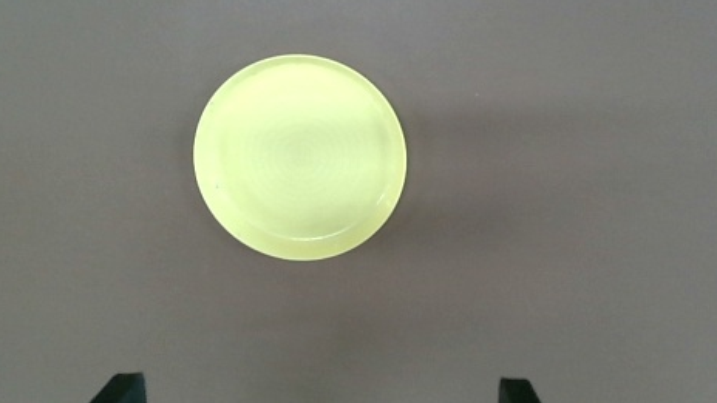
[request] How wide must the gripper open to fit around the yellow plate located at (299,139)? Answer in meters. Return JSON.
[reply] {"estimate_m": 0.187}
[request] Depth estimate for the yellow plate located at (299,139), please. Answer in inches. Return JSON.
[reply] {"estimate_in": 20.8}
